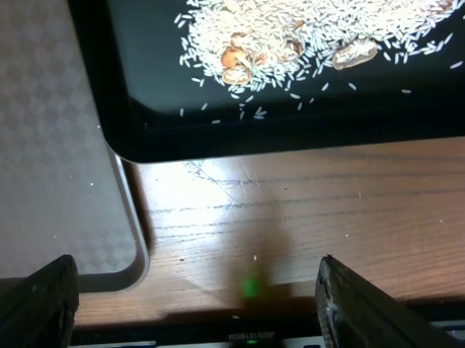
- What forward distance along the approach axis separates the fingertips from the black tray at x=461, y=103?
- 14.9 centimetres
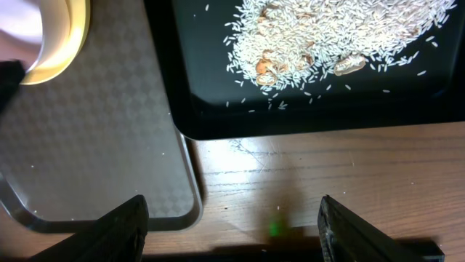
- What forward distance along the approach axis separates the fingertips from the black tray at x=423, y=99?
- 14.7 centimetres
